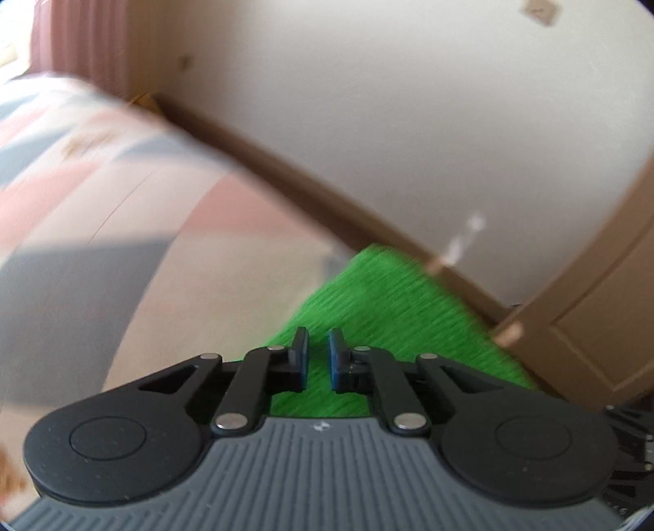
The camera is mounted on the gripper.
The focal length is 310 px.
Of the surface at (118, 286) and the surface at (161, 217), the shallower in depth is the surface at (118, 286).
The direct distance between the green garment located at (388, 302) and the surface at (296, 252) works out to 10 cm.
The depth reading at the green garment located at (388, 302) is 21 cm.
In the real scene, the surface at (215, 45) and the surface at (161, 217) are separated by 138 cm, point to point.
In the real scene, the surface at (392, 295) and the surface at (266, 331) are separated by 9 cm, point to point.
